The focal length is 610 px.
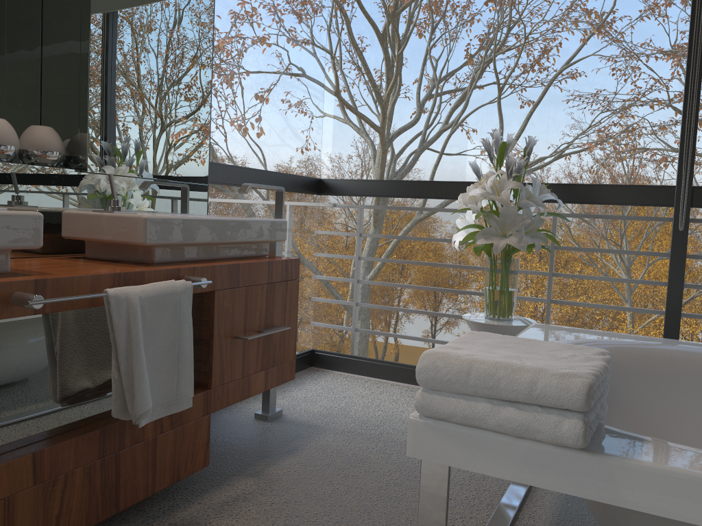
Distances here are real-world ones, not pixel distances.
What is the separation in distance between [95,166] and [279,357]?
934 millimetres

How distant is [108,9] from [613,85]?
12.2 ft

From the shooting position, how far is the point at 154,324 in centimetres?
158

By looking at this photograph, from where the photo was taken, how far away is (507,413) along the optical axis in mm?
1073

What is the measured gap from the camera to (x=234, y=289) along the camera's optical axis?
2.02 metres

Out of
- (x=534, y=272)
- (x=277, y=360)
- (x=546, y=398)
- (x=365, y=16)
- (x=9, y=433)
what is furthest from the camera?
(x=365, y=16)

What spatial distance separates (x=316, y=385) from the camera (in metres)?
3.14

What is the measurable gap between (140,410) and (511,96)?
167 inches

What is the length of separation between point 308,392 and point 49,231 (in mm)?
1514

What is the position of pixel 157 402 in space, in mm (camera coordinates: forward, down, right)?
(1606, 385, -512)

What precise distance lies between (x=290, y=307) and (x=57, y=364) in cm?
98

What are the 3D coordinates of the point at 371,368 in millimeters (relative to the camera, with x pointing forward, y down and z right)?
(3337, 615, 115)

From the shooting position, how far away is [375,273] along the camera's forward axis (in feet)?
53.6

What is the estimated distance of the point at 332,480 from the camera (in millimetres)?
2024

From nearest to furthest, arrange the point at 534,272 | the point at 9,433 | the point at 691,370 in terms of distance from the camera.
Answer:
1. the point at 9,433
2. the point at 691,370
3. the point at 534,272

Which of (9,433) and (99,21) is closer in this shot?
(9,433)

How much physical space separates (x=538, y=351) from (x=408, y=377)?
6.78ft

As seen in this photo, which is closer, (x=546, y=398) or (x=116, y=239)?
(x=546, y=398)

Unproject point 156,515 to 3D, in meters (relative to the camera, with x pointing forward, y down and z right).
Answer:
(1.74, 0.74, -0.56)

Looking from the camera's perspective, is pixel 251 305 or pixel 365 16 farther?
pixel 365 16

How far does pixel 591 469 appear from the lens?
1031mm

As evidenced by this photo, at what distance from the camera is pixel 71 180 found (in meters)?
1.96

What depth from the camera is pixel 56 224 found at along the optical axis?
6.32 ft
